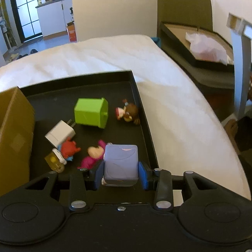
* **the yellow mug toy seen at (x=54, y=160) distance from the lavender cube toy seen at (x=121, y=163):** 5 inches
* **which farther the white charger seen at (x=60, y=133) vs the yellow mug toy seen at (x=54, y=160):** the white charger
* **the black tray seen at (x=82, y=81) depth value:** 13 inches
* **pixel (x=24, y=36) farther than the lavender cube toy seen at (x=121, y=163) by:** 78 inches
